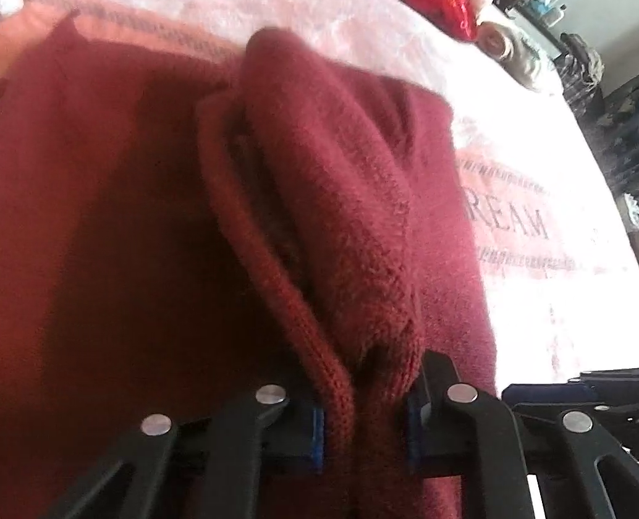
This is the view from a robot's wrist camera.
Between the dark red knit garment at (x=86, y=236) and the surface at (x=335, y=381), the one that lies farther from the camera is the dark red knit garment at (x=86, y=236).
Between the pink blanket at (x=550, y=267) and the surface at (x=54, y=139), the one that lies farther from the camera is the pink blanket at (x=550, y=267).
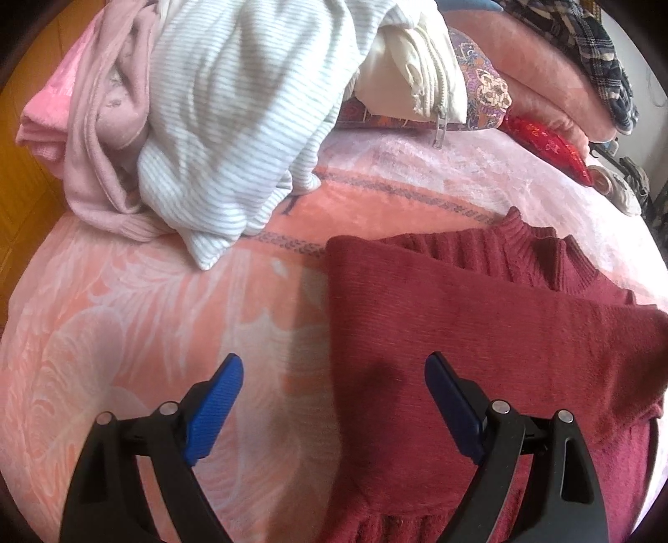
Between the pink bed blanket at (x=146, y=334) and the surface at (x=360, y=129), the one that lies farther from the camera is the surface at (x=360, y=129).
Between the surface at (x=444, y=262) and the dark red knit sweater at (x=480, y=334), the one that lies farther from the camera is the surface at (x=444, y=262).
